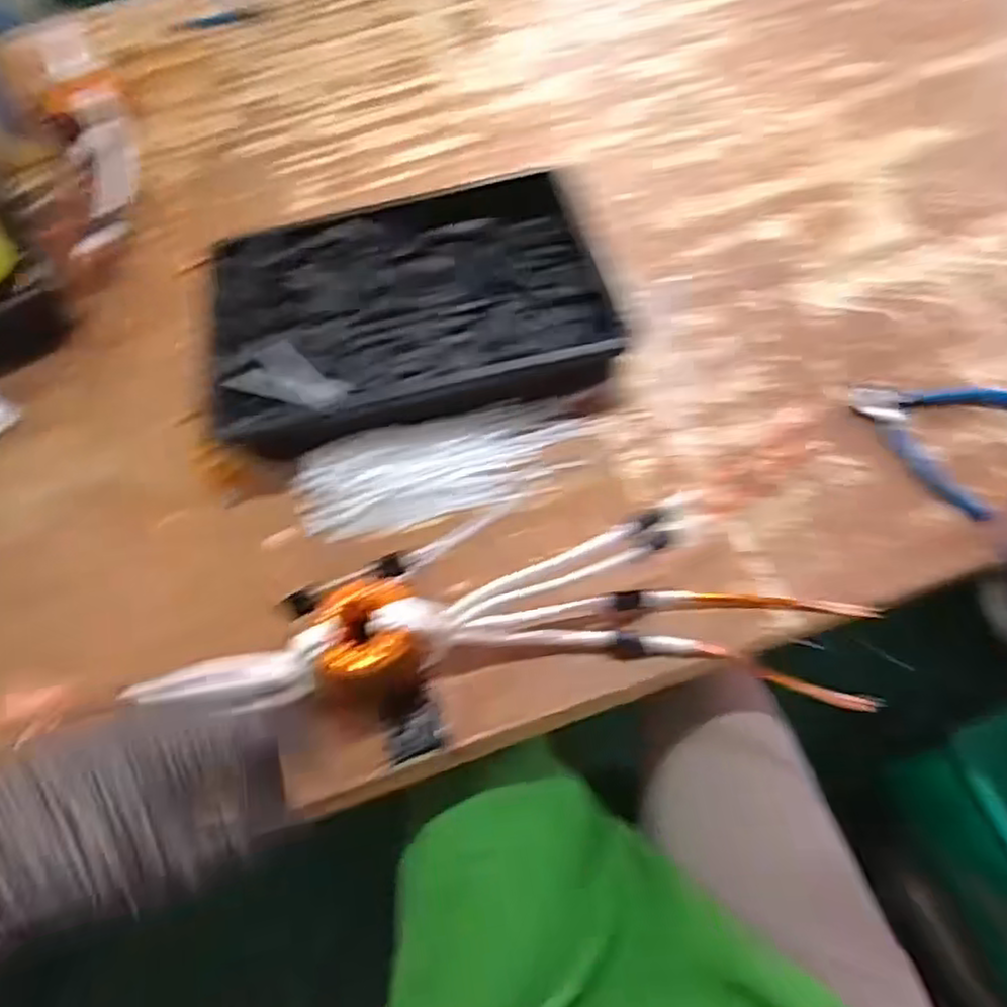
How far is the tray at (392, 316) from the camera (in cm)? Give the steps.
Endpoints: (209, 368), (603, 277)
True span ≈ 38.1 cm
Span in the image = √((603 − 209)² + (368 − 277)²) = 404 px
Focal length ≈ 720 px
Depth = focal length × true span / span in the image = 720 × 38.1 / 404 = 67.9 cm
